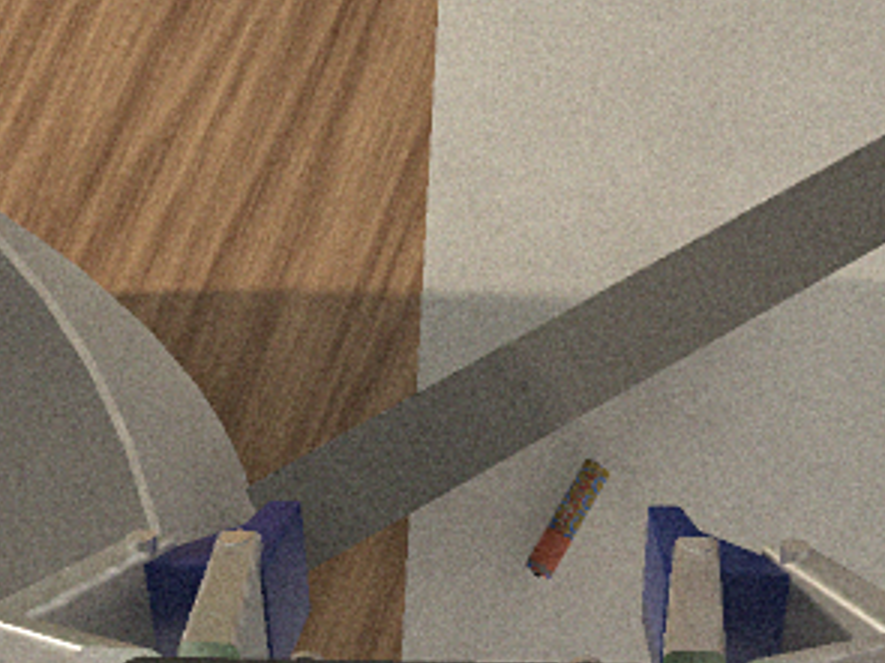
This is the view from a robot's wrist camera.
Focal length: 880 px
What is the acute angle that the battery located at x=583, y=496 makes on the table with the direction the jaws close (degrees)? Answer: 60
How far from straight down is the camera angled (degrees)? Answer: 10
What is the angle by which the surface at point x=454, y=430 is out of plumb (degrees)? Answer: 90
